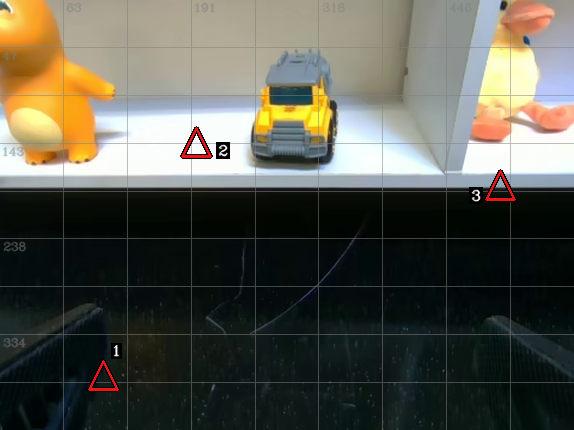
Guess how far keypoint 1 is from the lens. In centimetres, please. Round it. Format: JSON {"value_cm": 26}
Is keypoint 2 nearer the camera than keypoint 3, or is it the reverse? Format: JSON {"value": "keypoint 3"}
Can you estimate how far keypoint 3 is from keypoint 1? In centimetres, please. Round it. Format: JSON {"value_cm": 31}
